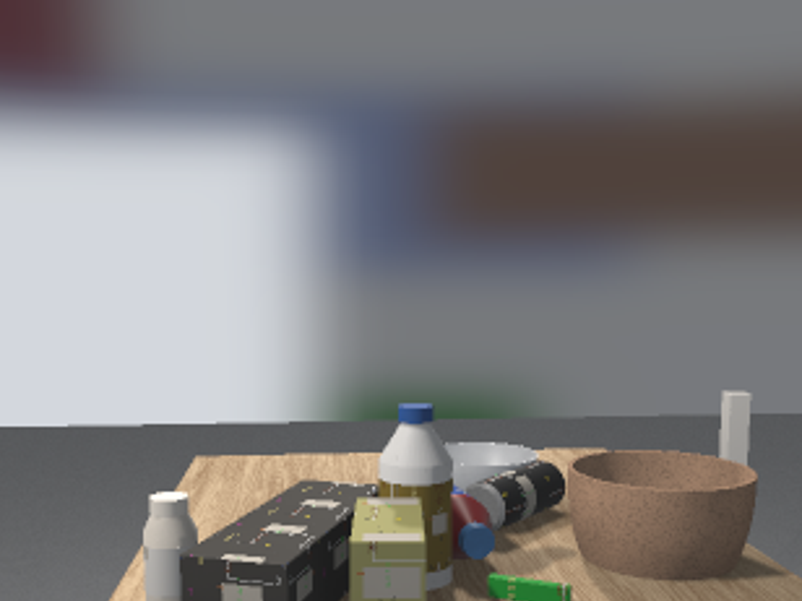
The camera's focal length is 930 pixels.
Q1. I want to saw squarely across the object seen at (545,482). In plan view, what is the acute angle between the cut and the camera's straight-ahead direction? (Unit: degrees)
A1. 52 degrees.

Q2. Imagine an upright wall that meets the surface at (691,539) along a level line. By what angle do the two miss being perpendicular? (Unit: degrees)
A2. 81 degrees.

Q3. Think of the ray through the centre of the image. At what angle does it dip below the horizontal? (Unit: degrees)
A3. 3 degrees.

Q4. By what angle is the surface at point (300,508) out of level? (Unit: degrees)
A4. 0 degrees.

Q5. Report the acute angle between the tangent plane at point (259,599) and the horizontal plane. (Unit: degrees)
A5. 90 degrees.

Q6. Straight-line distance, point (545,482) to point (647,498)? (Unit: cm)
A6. 21 cm.

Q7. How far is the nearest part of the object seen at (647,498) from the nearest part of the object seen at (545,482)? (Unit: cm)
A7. 6 cm.

